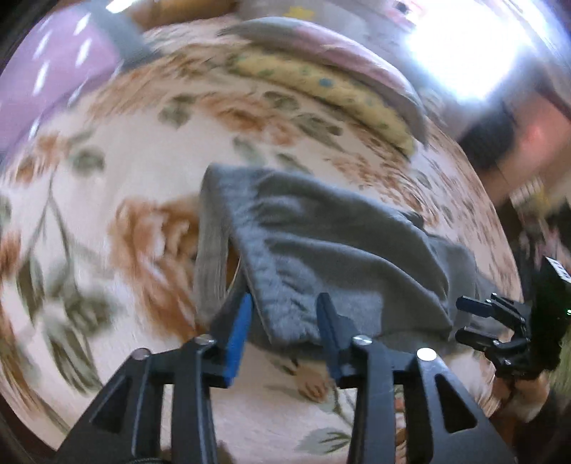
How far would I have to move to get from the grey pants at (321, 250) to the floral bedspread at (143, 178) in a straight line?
Straight line: 19.7 centimetres.
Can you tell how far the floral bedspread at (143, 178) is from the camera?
I'd say 19.3 centimetres.
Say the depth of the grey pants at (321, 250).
Maybe 19.2 centimetres.
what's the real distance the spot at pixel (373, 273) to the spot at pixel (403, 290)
I get 4.6 centimetres.
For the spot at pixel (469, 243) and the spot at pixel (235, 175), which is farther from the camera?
My answer is the spot at pixel (469, 243).
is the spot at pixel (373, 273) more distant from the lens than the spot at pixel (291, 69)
No
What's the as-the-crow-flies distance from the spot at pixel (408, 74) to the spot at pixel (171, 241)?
It comes to 171.9 centimetres.
